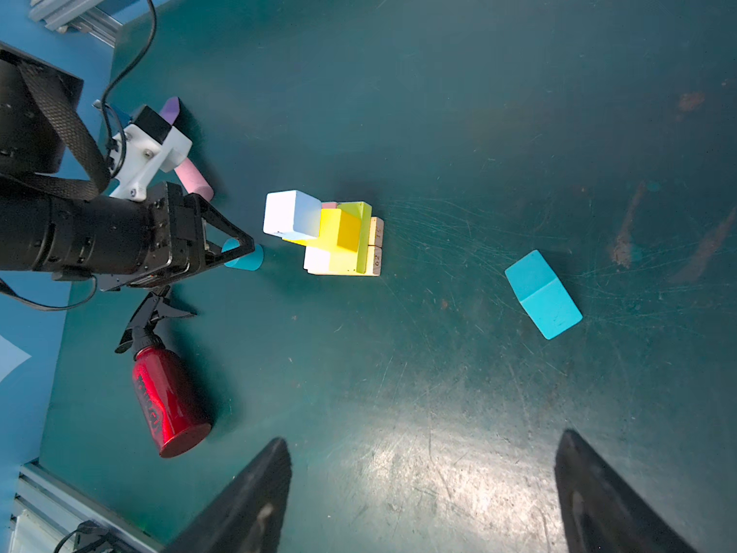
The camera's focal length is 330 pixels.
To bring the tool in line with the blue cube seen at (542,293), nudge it right.
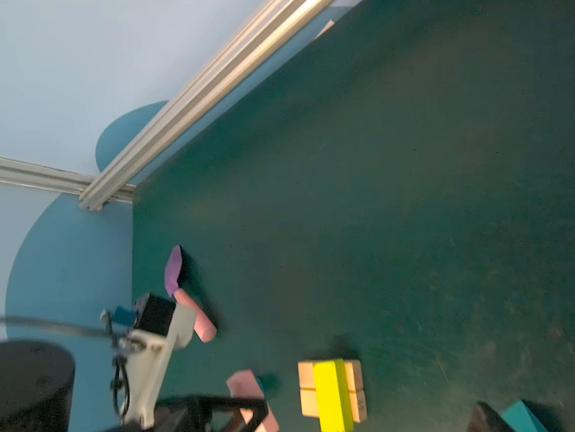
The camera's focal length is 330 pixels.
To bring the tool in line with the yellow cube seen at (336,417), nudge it right.
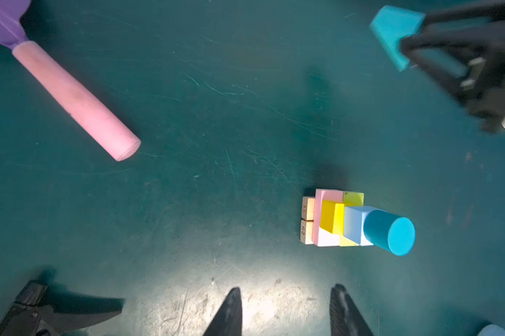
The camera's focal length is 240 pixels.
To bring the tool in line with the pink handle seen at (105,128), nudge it left.
